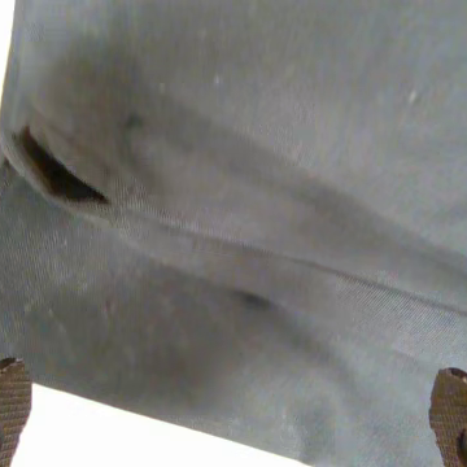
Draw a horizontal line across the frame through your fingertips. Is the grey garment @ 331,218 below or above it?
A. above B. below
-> A
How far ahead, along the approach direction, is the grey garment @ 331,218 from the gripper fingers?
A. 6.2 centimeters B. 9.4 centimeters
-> B
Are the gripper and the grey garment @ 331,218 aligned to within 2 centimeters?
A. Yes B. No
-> B
